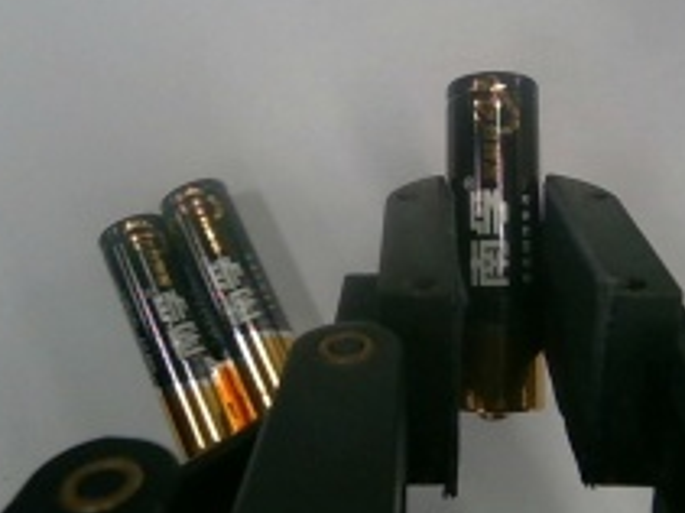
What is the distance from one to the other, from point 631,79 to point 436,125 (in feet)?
0.144

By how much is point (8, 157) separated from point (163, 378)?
70mm

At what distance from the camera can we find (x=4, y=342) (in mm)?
161

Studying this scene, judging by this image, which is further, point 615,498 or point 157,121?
point 157,121

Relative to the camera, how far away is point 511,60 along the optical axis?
0.152 meters

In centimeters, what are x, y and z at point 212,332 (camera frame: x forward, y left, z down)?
(13.8, 2.4, 1.4)

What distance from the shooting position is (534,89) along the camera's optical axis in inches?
3.91

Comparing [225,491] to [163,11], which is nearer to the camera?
[225,491]

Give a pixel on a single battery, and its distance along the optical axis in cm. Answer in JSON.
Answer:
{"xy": [491, 222], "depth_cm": 9.4}

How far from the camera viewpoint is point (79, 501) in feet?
0.194

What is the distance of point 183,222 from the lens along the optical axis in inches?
5.62

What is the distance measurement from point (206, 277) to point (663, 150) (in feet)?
0.317

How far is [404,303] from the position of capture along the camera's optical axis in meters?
0.076

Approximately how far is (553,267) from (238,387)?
0.223 ft

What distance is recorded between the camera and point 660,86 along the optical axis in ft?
0.471

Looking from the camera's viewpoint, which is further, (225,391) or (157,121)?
(157,121)

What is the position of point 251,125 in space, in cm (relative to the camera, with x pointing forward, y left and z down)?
(16.1, 2.0, -3.0)

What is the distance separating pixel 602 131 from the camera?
0.144 m
